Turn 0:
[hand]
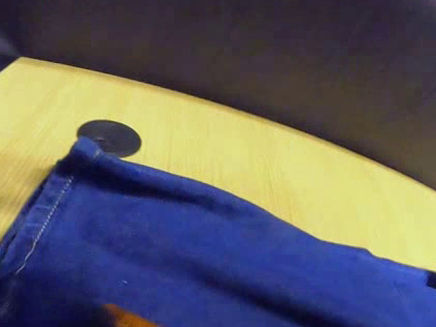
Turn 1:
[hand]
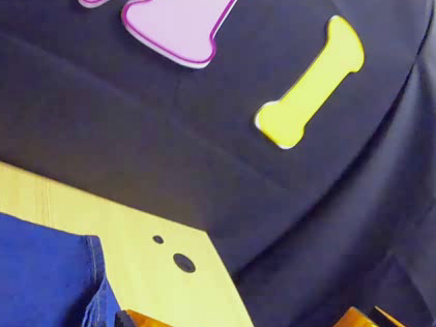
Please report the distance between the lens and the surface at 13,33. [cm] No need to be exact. 31
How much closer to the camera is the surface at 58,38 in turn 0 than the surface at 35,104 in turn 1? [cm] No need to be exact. 10
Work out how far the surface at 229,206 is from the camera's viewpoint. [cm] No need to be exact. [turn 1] 74
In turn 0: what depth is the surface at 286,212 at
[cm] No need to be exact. 30
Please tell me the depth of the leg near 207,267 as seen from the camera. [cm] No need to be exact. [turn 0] 19
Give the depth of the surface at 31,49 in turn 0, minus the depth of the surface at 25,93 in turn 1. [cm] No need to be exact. -7
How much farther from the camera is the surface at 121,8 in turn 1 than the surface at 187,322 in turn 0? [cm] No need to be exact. 20
